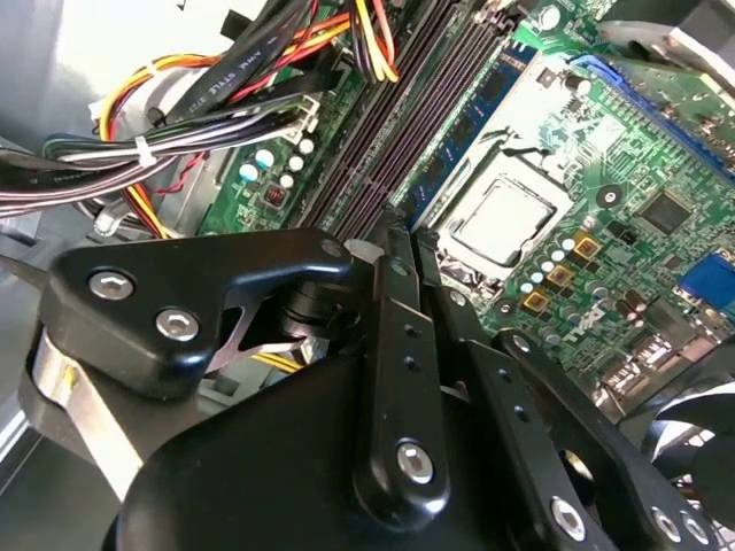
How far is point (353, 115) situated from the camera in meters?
0.184

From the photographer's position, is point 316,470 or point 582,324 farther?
point 582,324

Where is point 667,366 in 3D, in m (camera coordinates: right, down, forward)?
(0.164, 0.051, 0.245)

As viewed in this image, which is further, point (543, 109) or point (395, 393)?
point (543, 109)

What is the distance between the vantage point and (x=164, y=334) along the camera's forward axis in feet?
0.225

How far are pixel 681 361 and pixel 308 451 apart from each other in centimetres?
22.7

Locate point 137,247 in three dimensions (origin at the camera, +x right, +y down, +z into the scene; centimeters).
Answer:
(-4.1, -0.5, 8.2)

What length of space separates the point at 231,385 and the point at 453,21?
0.757 ft

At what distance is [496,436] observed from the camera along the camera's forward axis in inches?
3.05

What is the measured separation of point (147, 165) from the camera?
5.30 inches

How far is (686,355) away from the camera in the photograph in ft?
0.701

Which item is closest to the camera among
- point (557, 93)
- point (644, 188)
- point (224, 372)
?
point (557, 93)

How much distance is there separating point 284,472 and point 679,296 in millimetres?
250

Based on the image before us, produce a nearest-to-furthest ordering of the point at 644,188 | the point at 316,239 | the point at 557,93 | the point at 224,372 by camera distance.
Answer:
the point at 316,239 → the point at 557,93 → the point at 644,188 → the point at 224,372

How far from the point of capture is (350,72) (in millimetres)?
176

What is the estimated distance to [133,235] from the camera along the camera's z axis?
20.0 cm

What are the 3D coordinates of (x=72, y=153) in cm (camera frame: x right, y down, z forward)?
(-8.3, -3.4, 12.8)

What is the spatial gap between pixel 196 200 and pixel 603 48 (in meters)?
0.184

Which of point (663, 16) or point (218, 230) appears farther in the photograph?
point (218, 230)

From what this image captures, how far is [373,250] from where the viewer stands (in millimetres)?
139

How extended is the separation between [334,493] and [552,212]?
0.601 feet

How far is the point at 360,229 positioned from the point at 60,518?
17.8cm

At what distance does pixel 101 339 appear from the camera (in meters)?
0.066
